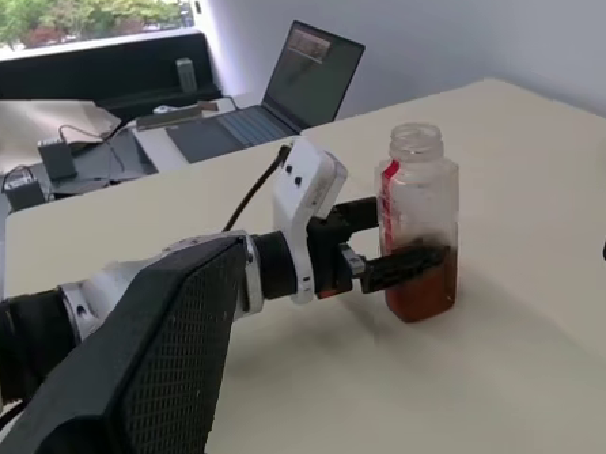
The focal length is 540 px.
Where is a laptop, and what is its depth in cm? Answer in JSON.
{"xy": [317, 65], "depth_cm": 97.9}
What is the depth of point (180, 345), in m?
0.07
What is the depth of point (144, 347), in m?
0.06
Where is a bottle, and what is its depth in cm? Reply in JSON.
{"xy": [416, 181], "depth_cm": 36.4}
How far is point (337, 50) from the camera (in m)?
0.95
